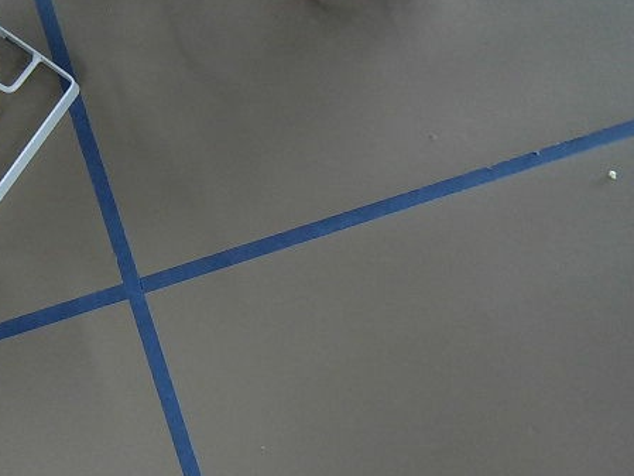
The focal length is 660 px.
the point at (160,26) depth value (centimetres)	40.8
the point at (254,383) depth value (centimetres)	39.5
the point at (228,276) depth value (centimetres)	39.9
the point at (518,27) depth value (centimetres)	43.7
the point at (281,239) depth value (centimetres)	40.5
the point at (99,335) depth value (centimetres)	38.6
